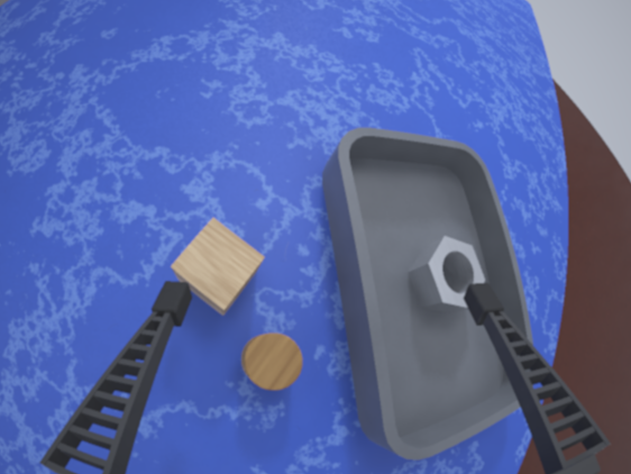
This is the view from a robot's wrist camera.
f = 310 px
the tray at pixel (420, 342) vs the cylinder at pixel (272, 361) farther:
tray
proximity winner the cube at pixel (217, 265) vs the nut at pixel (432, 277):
cube
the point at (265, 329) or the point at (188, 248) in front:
point at (188, 248)
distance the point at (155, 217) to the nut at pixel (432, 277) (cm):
14.8
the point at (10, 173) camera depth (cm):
12.3
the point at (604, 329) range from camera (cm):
167.5
